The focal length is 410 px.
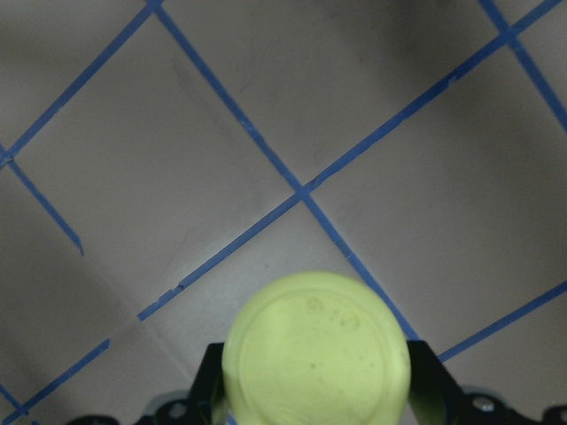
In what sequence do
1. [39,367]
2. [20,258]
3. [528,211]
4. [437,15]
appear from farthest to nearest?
1. [39,367]
2. [20,258]
3. [528,211]
4. [437,15]

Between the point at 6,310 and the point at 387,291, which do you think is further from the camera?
the point at 6,310

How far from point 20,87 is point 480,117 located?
473mm

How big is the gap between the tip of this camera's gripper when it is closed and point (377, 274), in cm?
29.4

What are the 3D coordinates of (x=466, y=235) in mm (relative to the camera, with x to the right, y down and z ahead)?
(184, 24, 418)

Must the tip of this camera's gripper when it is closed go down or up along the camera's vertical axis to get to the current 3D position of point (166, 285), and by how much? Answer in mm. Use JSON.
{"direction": "down", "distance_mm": 27}

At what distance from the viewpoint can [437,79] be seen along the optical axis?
386mm

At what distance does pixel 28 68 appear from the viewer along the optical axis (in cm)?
43.4

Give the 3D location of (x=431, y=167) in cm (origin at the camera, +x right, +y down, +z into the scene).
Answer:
(14.4, -4.4, 40.6)

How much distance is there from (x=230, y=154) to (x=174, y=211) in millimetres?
91

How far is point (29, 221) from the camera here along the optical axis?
47.8 centimetres

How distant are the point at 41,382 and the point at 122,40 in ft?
1.450

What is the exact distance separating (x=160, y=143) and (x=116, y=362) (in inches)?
11.06

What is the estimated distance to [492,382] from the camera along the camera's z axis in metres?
0.454

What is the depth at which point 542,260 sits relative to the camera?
0.415m

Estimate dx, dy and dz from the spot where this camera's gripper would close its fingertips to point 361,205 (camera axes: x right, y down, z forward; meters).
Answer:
(0.067, -0.064, 0.264)

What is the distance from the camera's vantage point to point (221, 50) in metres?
0.404

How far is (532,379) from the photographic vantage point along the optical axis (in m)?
0.447

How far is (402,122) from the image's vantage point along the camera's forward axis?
0.399 meters

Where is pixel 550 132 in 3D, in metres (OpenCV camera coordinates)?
(0.249, -0.075, 0.385)

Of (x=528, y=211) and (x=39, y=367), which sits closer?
(x=528, y=211)

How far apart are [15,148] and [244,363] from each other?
448 mm

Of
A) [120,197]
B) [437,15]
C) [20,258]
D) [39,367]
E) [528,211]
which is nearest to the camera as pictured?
[437,15]

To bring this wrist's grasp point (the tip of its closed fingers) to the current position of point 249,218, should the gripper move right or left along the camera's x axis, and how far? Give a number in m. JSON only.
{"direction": "left", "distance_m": 0.050}

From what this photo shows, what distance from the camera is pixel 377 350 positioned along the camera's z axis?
0.135 m
